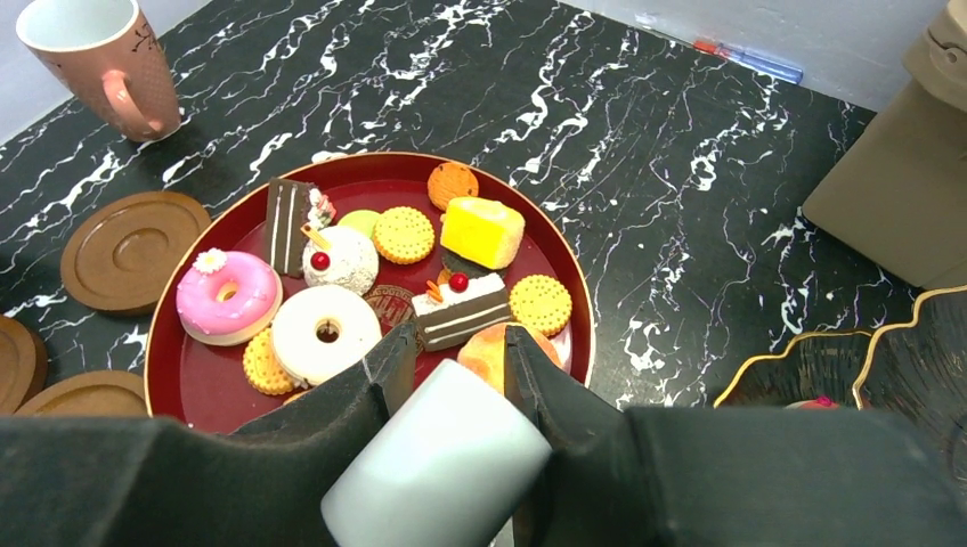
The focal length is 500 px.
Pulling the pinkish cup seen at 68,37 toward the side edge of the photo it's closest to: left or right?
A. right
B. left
B
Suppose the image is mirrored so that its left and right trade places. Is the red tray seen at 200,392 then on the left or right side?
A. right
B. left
A
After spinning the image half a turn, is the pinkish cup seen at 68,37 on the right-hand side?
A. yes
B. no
A
